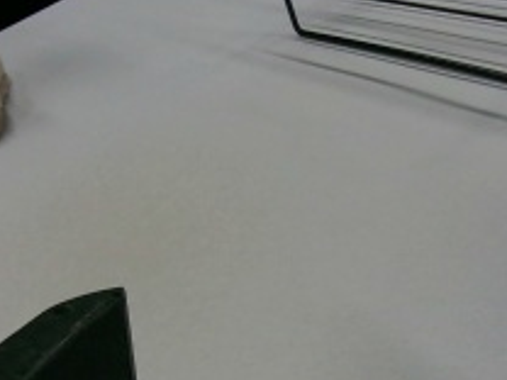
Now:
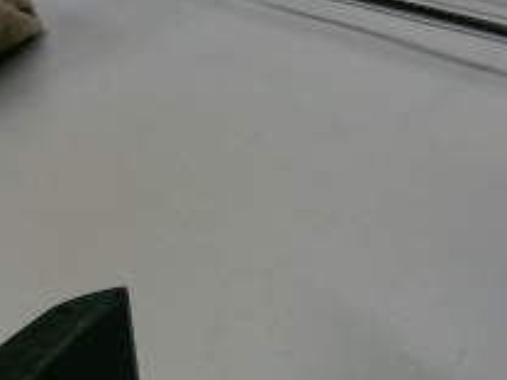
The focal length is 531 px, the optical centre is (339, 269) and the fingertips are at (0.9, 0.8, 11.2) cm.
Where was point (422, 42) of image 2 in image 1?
[436, 91]
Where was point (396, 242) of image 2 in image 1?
[414, 283]
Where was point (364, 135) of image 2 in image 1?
[381, 180]
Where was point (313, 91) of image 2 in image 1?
[331, 139]
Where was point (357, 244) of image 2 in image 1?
[376, 286]
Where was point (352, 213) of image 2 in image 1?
[371, 255]
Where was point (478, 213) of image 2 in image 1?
[493, 255]
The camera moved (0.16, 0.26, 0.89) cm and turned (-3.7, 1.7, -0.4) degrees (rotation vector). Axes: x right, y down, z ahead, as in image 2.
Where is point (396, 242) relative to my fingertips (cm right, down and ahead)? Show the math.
Same point in image 1: (414, 283)
Lens distortion: small
Corrected for the turn = (414, 283) rotated by (3.7, -1.7, 0.4) degrees = (398, 249)
Parallax in y = 249 − 242 = 7 px, too small to triangulate
Depth ≈ 18.6 cm
Right of the camera = (x − centre x) × depth ÷ focal length = (396 − 339) × 18.6 ÷ 531 = 2.0 cm
Down from the camera = (y − centre y) × depth ÷ focal length = (242 − 269) × 18.6 ÷ 531 = -0.9 cm
Offset = (right, down, depth) − fingertips = (2.0, -0.9, 18.6) − (0.9, 0.8, 11.2) = (1.1, -1.7, 7.4) cm
Between the fingers? no
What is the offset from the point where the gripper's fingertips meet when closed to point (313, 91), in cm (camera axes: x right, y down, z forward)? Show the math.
Same point in image 1: (331, 139)
Lens distortion: small
Corrected for the turn = (331, 139) rotated by (3.7, -1.7, 0.4) degrees = (316, 102)
Parallax in y = 102 − 91 = 11 px
Pixels from centre = 102 − 269 = -167 px
Depth = (focal length × move down − pixels from centre × move ahead) ÷ parallax = (531 × 0.26 − (-167) × 0.89) ÷ 11 = (138.06 − (-148.63)) ÷ 11 = 286.69 ÷ 11 = 26.1 cm
Right of the camera = (x − centre x) × depth ÷ focal length = (313 − 339) × 26.1 ÷ 531 = -1.3 cm
Down from the camera = (y − centre y) × depth ÷ focal length = (91 − 269) × 26.1 ÷ 531 = -8.7 cm
Offset = (right, down, depth) − fingertips = (-1.3, -8.7, 26.1) − (0.9, 0.8, 11.2) = (-2.2, -9.5, 14.9) cm
Between the fingers? no
